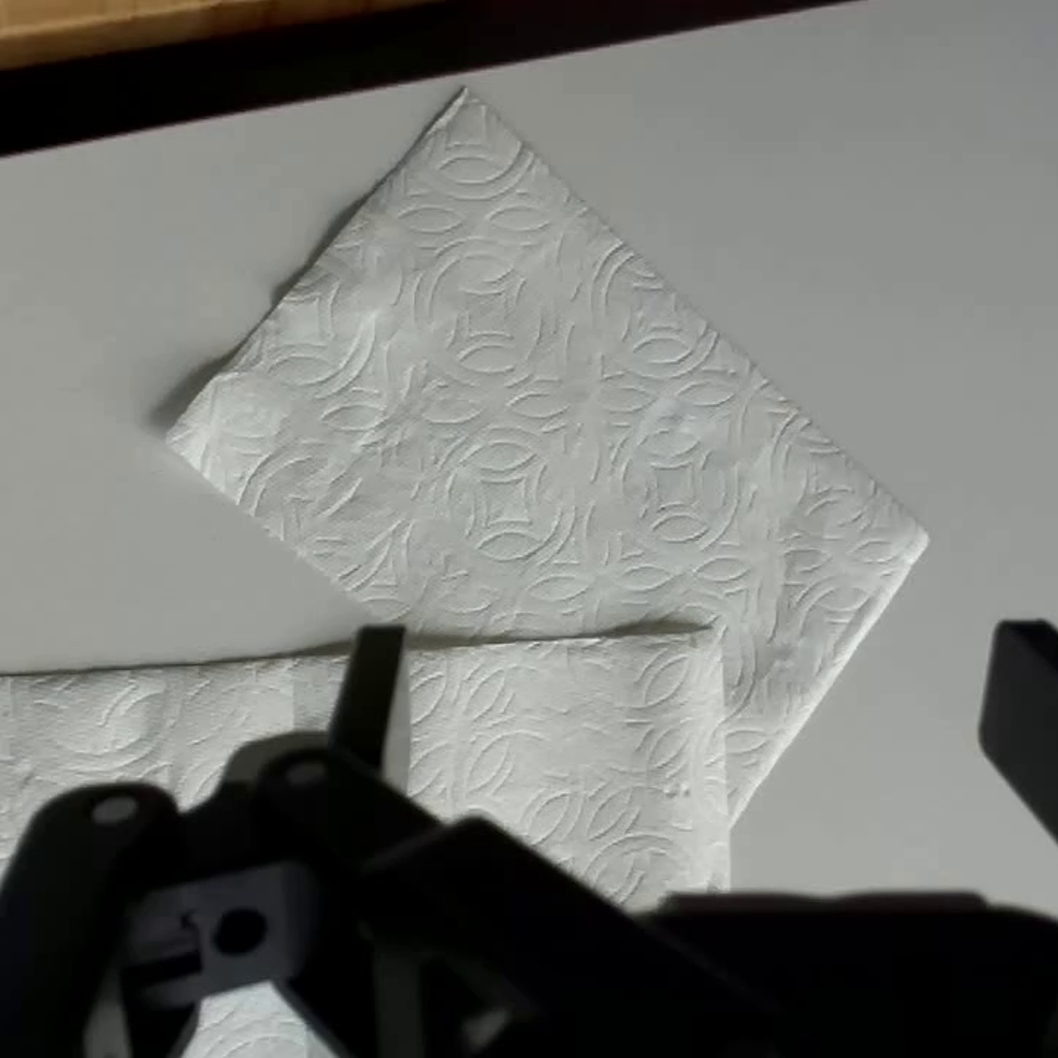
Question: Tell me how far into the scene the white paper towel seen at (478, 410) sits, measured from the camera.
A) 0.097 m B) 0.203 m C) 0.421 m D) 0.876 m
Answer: C

